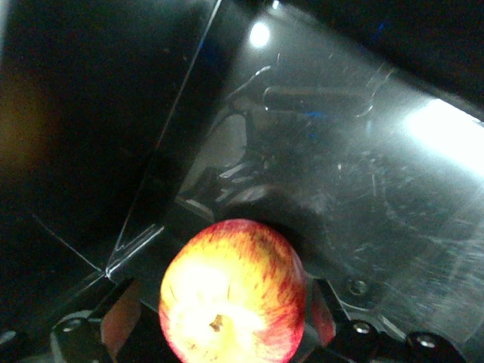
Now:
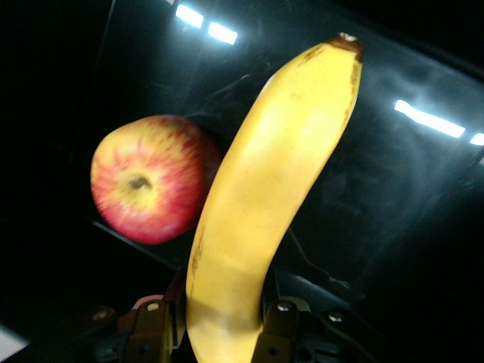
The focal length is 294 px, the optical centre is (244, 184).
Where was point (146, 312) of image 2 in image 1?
on the gripper
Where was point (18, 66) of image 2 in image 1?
[80, 163]
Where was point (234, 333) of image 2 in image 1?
out of view
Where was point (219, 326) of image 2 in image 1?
out of view
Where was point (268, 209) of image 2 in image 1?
out of view
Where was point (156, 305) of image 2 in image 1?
on the gripper
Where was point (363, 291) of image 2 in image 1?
out of view
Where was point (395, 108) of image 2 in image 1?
out of view
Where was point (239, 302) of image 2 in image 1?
out of view
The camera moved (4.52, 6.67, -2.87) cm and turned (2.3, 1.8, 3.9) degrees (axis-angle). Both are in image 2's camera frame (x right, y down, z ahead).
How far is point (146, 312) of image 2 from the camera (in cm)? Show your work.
In image 1: it moves with the camera, so can't triangulate
Depth ≈ 11.5 cm
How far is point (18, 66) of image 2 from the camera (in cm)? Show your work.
In image 1: (80, 163)
Lens distortion: small
With the camera's turn undone = (80, 163) rotated by (-2.3, -1.8, -3.9) degrees = (67, 186)
Shift in y = 186 - 66 = 120 px
Pixels from centre = 186 - 184 = 2 px
Depth = (focal length * move down - pixels from centre * move ahead) / shift = (294 * 6.67 - 2 * (-2.87)) / 120 = (1960.98 - (-5.74)) / 120 = 1966.72 / 120 = 16.4 cm
